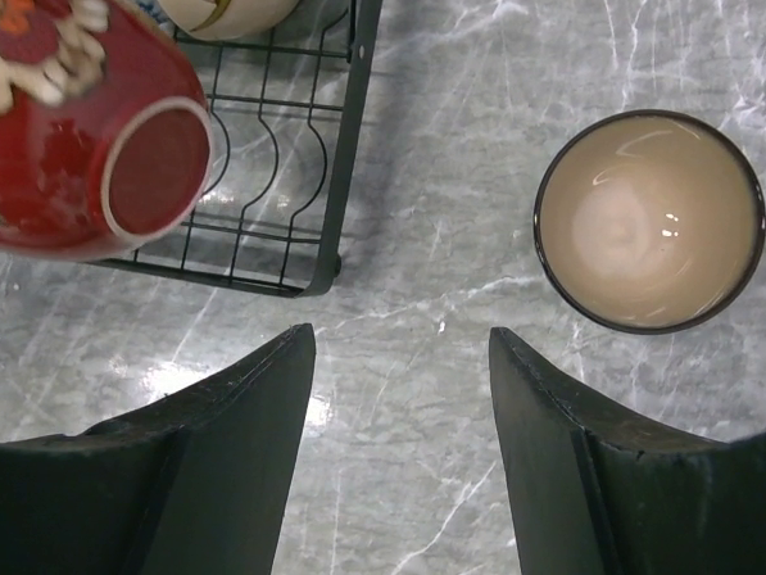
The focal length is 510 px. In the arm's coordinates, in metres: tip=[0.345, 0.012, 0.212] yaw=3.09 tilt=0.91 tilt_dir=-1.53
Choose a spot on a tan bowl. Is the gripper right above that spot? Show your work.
Tan bowl: at (651, 212)
Spot straight below the gripper: (445, 309)
Offset right in the picture ≈ 0.136 m
Offset up in the picture ≈ 0.065 m
Picture right, in the arm's axes = (cos(yaw), sin(yaw)) = (cos(3.09), sin(3.09)) = (-0.999, 0.052)
Picture up, in the arm's axes = (-sin(yaw), cos(yaw)) = (-0.052, -0.999)
Move = offset right · picture right + offset up · picture up = 0.136 · (-0.999, 0.052) + 0.065 · (-0.052, -0.999) = (-0.139, -0.058) m
Goal = tip + move = (0.345, 0.012) + (-0.139, -0.058) = (0.206, -0.046) m
Distance to move = √((-0.139)² + (-0.058)²) = 0.151 m
Lined up (within 0.02 m)? 0.151 ≥ 0.02, so no
